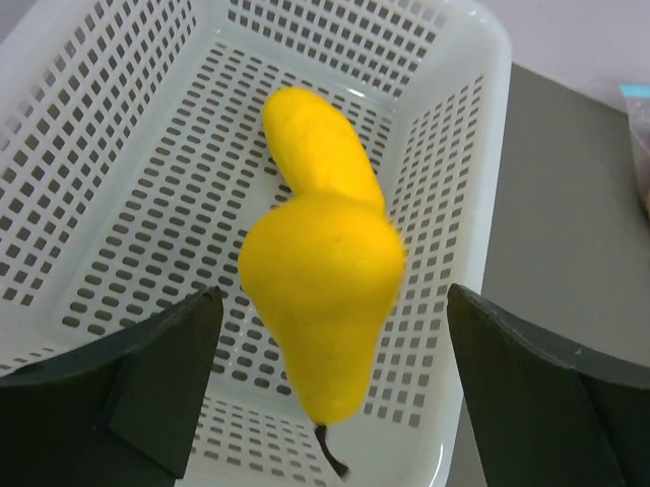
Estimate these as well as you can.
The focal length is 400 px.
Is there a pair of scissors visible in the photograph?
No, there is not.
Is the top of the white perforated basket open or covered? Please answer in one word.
Open
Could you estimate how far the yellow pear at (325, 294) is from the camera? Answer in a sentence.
The yellow pear at (325, 294) lies at roughly 20.4 cm from the camera.
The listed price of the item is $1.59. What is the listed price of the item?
$1.59
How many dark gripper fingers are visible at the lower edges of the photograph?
Two gripper fingers.
